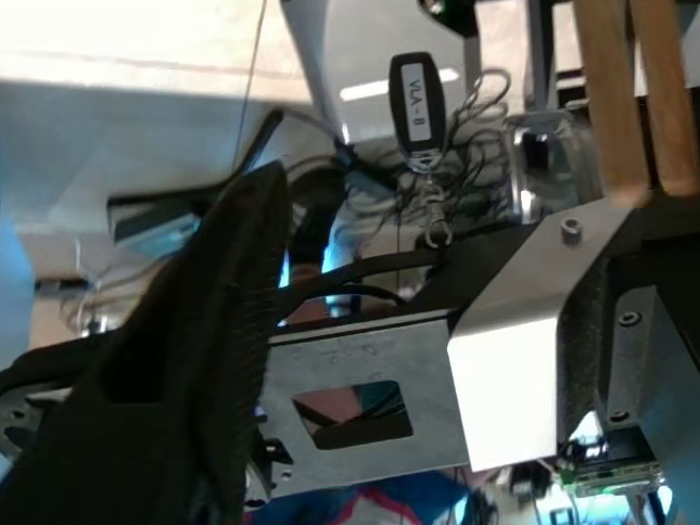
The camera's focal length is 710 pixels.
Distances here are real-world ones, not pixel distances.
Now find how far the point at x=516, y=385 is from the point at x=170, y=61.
roughly 92.1 cm
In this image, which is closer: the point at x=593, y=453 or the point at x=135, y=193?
the point at x=593, y=453
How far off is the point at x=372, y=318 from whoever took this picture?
roughly 32.2 cm
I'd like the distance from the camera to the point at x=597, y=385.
roughly 36.2 cm
